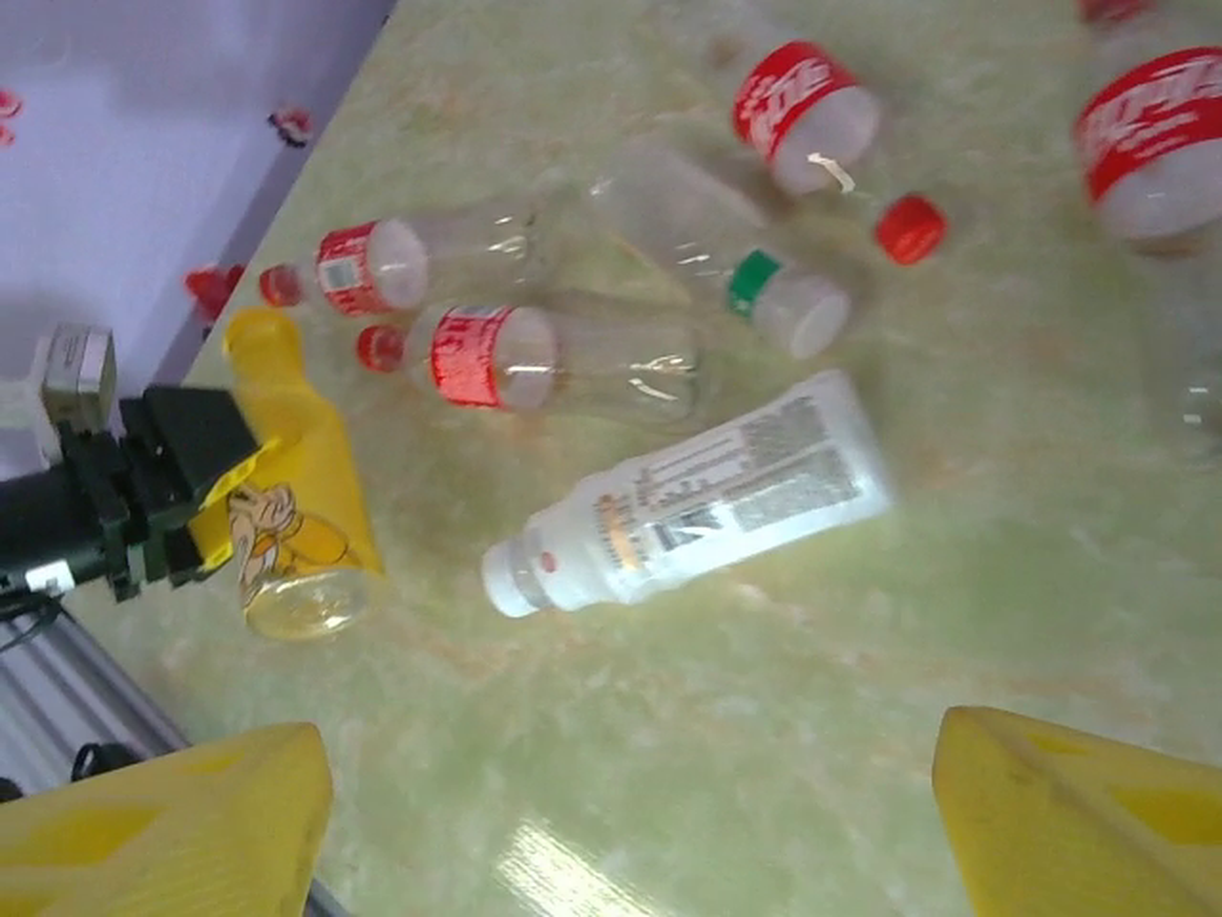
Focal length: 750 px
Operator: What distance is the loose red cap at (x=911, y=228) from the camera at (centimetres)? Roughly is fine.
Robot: about 35 centimetres
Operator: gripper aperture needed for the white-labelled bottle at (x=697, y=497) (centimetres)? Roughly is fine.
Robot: about 6 centimetres
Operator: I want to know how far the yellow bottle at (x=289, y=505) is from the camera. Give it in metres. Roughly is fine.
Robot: about 0.36 metres
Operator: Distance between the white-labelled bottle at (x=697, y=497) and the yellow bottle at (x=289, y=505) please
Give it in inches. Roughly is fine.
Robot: about 8 inches
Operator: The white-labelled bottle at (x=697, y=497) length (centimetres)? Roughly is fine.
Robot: about 20 centimetres
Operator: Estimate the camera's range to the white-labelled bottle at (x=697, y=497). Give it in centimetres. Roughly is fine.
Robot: about 32 centimetres
